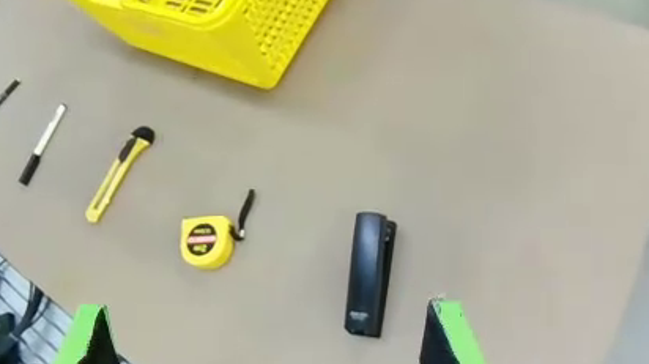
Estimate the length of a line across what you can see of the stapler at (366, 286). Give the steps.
Actual size ≈ 11.6 cm
Endpoints: (360, 335), (377, 213)
Size in pixels = √((377 - 360)² + (335 - 213)²) = 123 px
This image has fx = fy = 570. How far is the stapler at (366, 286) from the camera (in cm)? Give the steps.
Distance = focal length · actual size / size in pixels = 570 · 11.6 / 123 = 53.8 cm
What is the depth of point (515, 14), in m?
0.626
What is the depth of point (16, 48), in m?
0.981
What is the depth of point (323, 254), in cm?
58.7
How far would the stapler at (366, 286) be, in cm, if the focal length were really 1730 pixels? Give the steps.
Distance = focal length · actual size / size in pixels = 1730 · 11.6 / 123 = 163.2 cm
